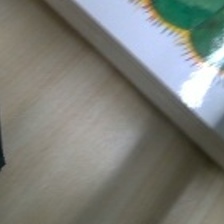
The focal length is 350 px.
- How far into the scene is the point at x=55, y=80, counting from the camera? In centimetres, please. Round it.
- 12 centimetres
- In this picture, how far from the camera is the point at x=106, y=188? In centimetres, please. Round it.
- 12 centimetres
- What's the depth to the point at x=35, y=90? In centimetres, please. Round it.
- 11 centimetres
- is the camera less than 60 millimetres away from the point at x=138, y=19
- no
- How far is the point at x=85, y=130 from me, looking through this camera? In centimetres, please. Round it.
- 12 centimetres
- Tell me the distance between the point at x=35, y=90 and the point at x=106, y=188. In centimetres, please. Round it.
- 4 centimetres
